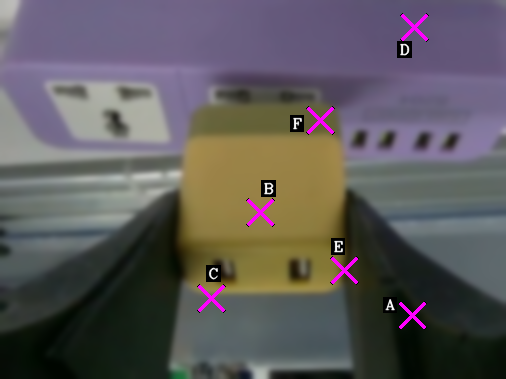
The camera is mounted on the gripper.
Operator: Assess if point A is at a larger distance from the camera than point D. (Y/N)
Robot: N.
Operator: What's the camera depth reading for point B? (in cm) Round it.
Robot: 14 cm.
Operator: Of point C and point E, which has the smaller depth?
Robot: Point E.
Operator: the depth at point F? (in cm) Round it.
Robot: 15 cm.
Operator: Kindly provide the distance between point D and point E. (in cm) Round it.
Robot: 7 cm.
